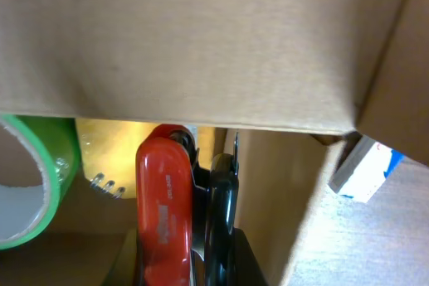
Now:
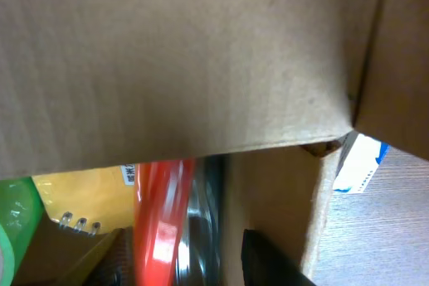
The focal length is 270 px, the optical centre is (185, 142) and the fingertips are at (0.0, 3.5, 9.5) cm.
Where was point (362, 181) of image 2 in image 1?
[368, 191]
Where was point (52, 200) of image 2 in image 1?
[90, 160]
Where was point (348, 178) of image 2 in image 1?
[355, 186]
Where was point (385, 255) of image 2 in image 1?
[377, 267]
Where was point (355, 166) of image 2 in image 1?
[364, 175]
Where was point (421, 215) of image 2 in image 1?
[417, 235]
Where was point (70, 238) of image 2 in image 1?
[98, 197]
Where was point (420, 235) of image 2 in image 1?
[412, 254]
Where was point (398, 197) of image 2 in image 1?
[398, 213]
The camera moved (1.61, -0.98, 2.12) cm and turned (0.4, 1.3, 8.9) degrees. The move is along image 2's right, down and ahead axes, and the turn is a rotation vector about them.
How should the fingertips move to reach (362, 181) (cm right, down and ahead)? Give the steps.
Same point in image 1: (368, 191)
Lens distortion: small
Corrected for the turn = (368, 191) rotated by (-0.4, -1.3, -8.9) degrees = (365, 164)
Disparity in y = 164 - 181 = -17 px
Pixels from centre = 164 - 142 = 22 px
Depth = (focal length * move down - pixels from centre * move ahead) / disparity = (270 * (-0.98) - 22 * 2.12) / (-17) = (-264.6 - 46.64) / (-17) = -311.24 / (-17) = 18.3 cm
Right of the camera = (x - centre x) * depth / focal length = (362 - 185) * 18.3 / 270 = 12.0 cm
Down from the camera = (y - centre y) * depth / focal length = (181 - 142) * 18.3 / 270 = 2.6 cm
Offset = (right, down, depth) - fingertips = (12.0, 2.6, 18.3) - (0.0, 3.5, 9.5) = (12.0, -0.9, 8.8) cm
If I closed now, would that point be between the fingertips? no
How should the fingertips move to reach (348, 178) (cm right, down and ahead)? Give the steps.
Same point in image 1: (355, 186)
Lens distortion: small
Corrected for the turn = (355, 186) rotated by (-0.4, -1.3, -8.9) degrees = (352, 161)
Disparity in y = 161 - 178 = -17 px
Pixels from centre = 161 - 142 = 19 px
Depth = (focal length * move down - pixels from centre * move ahead) / disparity = (270 * (-0.98) - 19 * 2.12) / (-17) = (-264.6 - 40.28) / (-17) = -304.88 / (-17) = 17.9 cm
Right of the camera = (x - centre x) * depth / focal length = (348 - 185) * 17.9 / 270 = 10.8 cm
Down from the camera = (y - centre y) * depth / focal length = (178 - 142) * 17.9 / 270 = 2.4 cm
Offset = (right, down, depth) - fingertips = (10.8, 2.4, 17.9) - (0.0, 3.5, 9.5) = (10.8, -1.1, 8.4) cm
If I closed now, would that point be between the fingertips? no
